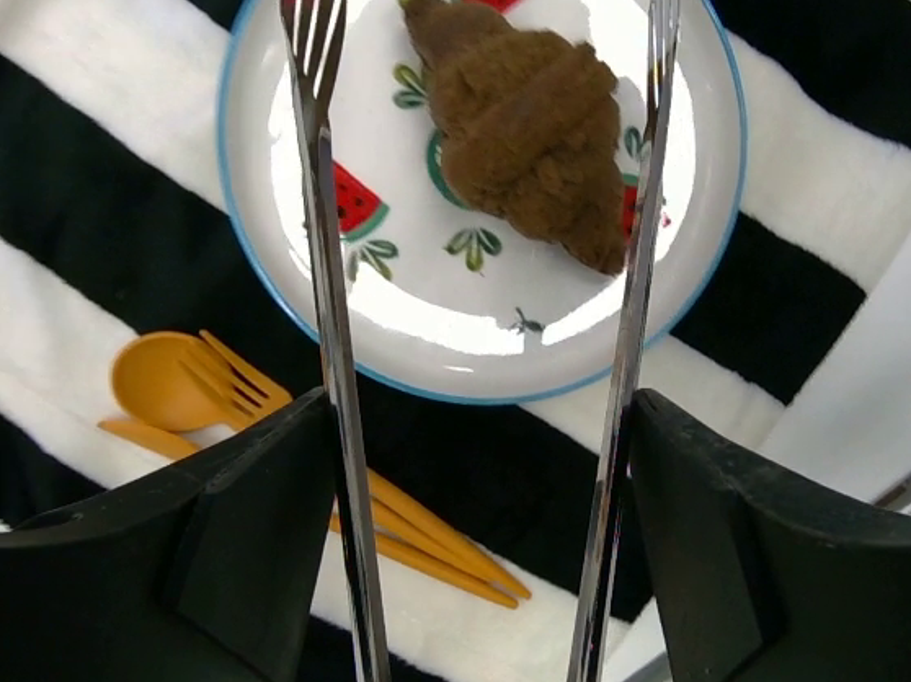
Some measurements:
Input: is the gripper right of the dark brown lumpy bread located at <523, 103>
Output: No.
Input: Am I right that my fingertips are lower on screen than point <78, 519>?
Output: No.
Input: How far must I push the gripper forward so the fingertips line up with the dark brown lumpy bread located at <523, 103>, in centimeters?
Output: 11 cm.
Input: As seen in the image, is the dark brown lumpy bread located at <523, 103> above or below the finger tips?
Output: Above.
